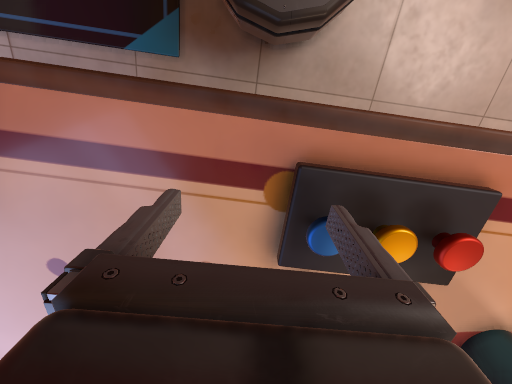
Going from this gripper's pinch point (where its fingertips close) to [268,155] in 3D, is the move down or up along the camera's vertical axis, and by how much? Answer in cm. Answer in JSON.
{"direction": "up", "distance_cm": 5.2}

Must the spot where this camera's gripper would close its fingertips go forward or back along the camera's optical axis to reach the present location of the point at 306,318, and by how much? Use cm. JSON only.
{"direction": "back", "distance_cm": 10.4}

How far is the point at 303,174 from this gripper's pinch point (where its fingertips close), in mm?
82

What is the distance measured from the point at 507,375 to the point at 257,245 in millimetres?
371

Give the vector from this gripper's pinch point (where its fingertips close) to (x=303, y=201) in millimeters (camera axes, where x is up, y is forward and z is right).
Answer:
(3, 69, 51)

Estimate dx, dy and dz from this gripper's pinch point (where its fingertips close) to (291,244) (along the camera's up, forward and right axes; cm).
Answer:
(-4.9, 8.9, 4.2)

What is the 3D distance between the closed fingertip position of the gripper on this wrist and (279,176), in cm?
8.9

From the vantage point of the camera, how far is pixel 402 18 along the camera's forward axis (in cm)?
82.0

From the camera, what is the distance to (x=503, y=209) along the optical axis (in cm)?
25.5

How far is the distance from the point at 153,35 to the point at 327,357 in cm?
110.0

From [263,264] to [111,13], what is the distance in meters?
1.08

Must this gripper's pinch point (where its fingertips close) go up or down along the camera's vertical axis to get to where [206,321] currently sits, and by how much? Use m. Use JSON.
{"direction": "down", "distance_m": 0.021}

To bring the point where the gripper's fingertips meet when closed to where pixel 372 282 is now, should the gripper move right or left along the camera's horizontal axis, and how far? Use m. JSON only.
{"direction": "right", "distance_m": 0.040}

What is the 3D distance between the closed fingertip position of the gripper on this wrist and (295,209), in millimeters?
85

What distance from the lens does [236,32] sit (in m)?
0.84

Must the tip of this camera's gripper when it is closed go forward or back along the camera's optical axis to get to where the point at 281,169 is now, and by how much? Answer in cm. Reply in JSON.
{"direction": "forward", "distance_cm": 7.7}

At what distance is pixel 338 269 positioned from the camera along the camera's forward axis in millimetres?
265

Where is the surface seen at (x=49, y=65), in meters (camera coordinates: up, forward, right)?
(0.121, 0.207, -0.197)

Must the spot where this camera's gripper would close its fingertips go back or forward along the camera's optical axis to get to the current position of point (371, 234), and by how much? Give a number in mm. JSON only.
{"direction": "back", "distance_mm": 36}

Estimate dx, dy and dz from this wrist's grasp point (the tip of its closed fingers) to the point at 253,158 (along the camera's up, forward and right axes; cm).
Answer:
(4.9, 7.3, -0.2)
